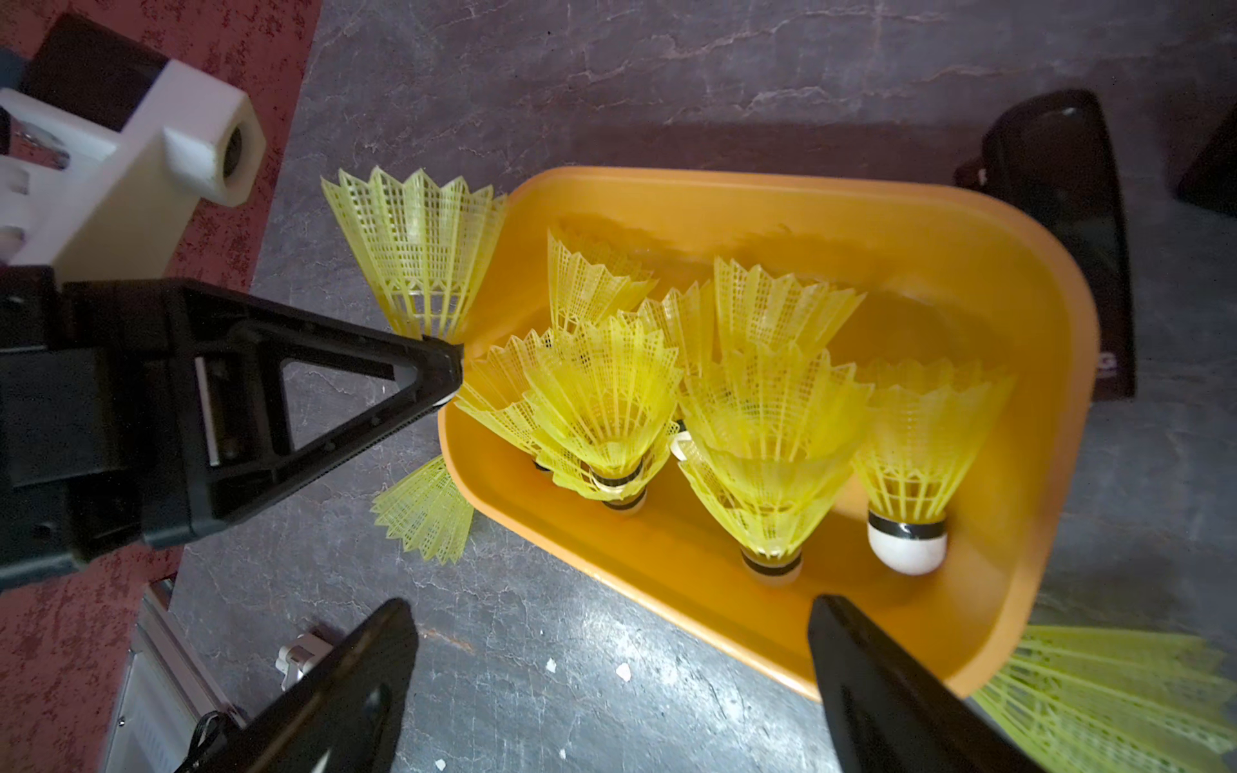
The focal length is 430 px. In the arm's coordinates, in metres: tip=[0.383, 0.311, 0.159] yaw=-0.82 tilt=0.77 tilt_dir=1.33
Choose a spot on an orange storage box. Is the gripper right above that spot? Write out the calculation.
Orange storage box: pixel (973, 283)
Where the gripper would land: (745, 528)
Offset right in the picture ≈ 0.093 m
Offset up in the picture ≈ 0.094 m
Picture right, in the arm's axes = (cos(yaw), sin(yaw)) = (cos(-0.82), sin(-0.82)) = (0.682, -0.731)
Picture up, in the arm's axes = (-sin(yaw), cos(yaw)) = (0.731, 0.682)
Move = offset right · picture right + offset up · picture up = 0.093 · (0.682, -0.731) + 0.094 · (0.731, 0.682) = (0.132, -0.004) m
Goal = tip + move = (0.383, 0.311) + (0.132, -0.004) = (0.515, 0.307) m
Length of the move = √(0.132² + (-0.004)²) = 0.132 m
Lined up (within 0.02 m)? 0.132 ≥ 0.02, so no
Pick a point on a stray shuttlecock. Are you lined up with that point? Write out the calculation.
Stray shuttlecock: pixel (422, 508)
Where the gripper would land: (745, 528)
Offset right in the picture ≈ -0.180 m
Offset up in the picture ≈ 0.002 m
Picture right, in the arm's axes = (cos(yaw), sin(yaw)) = (cos(-0.82), sin(-0.82)) = (0.682, -0.731)
Picture up, in the arm's axes = (-sin(yaw), cos(yaw)) = (0.731, 0.682)
Move = offset right · picture right + offset up · picture up = -0.180 · (0.682, -0.731) + 0.002 · (0.731, 0.682) = (-0.121, 0.133) m
Goal = tip + move = (0.383, 0.311) + (-0.121, 0.133) = (0.262, 0.444) m
Length of the move = √((-0.121)² + 0.133²) = 0.180 m
Lined up (within 0.02 m)? 0.180 ≥ 0.02, so no
